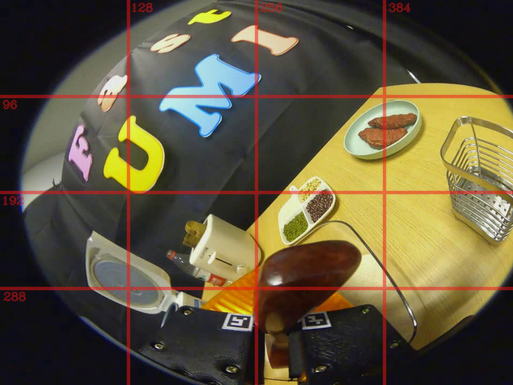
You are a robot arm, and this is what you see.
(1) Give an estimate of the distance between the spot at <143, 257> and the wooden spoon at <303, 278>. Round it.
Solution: 1.04 meters
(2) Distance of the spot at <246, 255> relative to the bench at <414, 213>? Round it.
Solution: 0.34 meters
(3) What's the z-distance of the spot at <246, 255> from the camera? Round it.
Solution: 0.37 meters
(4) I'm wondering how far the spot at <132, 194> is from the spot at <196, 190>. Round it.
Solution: 0.33 meters
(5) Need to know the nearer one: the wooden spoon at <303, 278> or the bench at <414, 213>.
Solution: the wooden spoon
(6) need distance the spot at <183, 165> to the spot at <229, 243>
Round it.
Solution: 0.42 meters
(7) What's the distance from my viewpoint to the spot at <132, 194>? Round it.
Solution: 0.64 meters
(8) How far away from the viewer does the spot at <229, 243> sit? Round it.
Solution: 0.36 meters
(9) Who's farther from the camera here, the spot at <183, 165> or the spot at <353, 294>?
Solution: the spot at <183, 165>
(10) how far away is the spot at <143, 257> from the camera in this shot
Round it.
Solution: 0.75 meters
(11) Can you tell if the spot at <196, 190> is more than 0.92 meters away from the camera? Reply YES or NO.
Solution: NO
